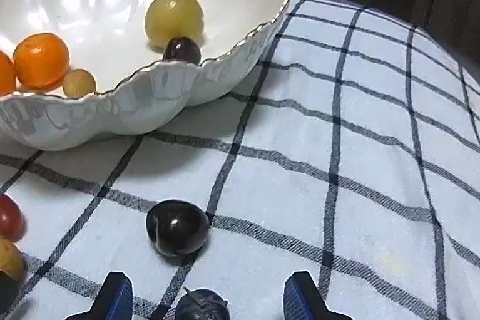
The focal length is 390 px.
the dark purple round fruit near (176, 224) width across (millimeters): 26
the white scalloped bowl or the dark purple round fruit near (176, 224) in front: dark purple round fruit
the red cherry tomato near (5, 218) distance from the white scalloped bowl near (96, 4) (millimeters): 256
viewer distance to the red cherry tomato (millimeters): 171
